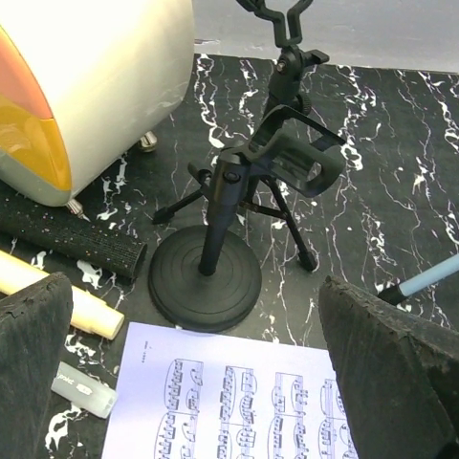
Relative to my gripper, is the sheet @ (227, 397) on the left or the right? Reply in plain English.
To center on the sheet @ (227, 397), the arm must translate right.
